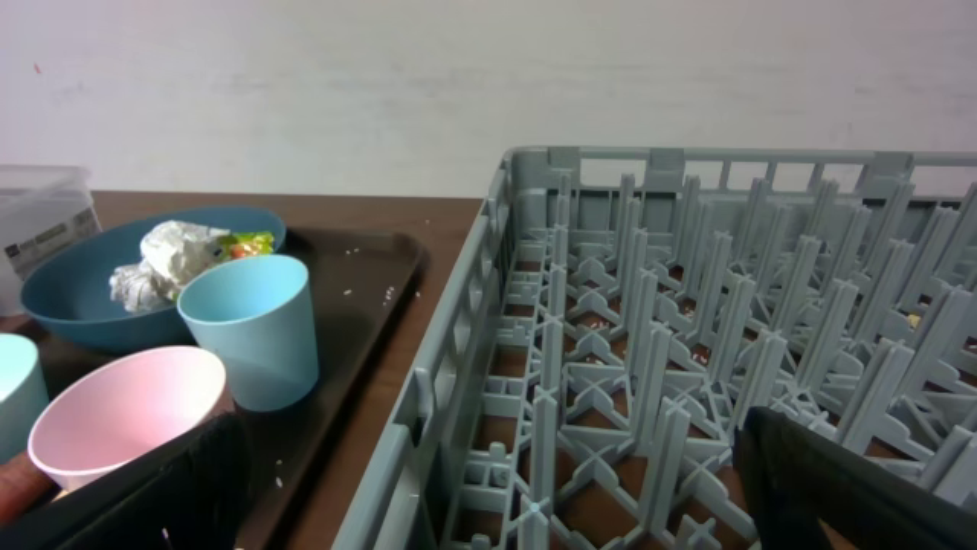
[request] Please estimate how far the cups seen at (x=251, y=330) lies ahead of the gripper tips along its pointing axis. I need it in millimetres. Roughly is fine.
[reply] 168 mm.
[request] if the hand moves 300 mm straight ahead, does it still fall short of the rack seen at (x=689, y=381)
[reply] No.
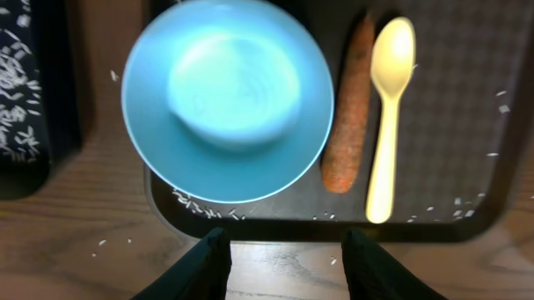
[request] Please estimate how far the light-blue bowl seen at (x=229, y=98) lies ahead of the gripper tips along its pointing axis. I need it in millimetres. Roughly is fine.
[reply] 128 mm.
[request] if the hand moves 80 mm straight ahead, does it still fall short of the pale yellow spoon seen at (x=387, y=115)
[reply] Yes.
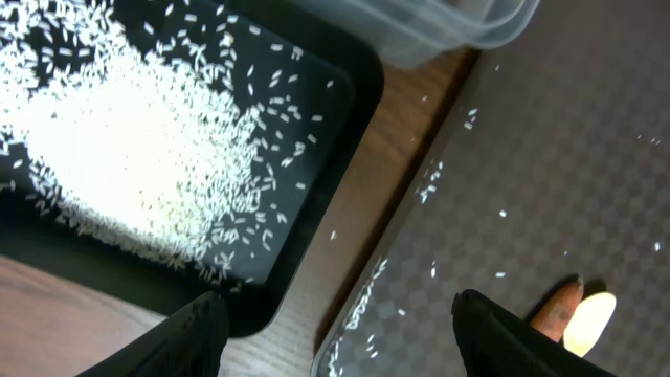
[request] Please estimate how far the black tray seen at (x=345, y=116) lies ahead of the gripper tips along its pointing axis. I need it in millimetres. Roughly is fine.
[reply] 154 mm.
